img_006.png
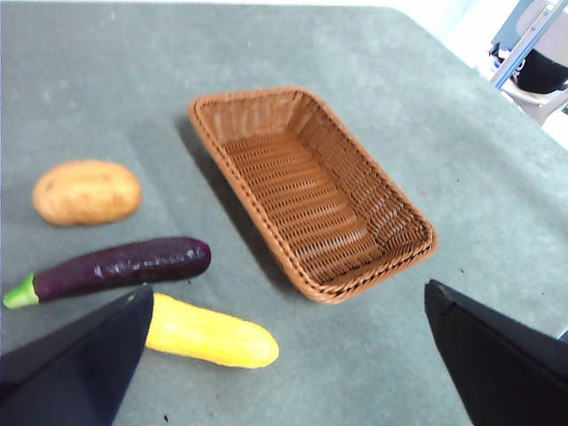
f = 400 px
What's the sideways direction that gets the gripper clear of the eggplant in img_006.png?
right
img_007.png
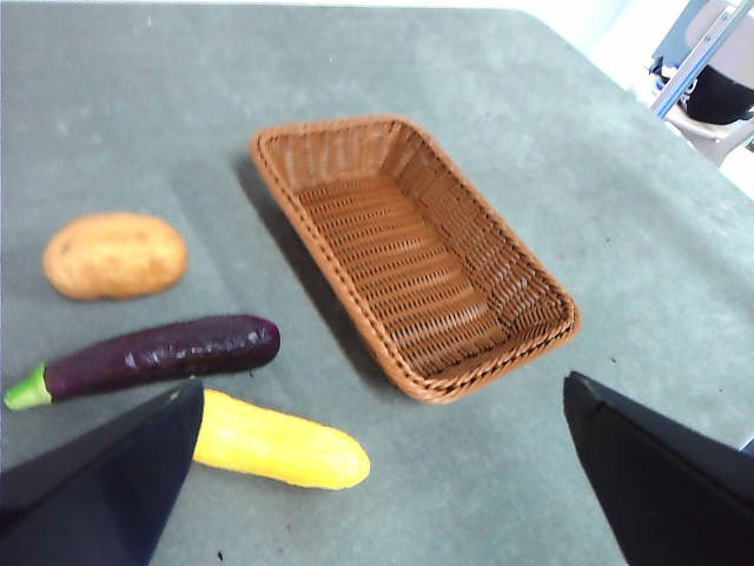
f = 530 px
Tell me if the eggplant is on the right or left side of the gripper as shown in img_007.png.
left
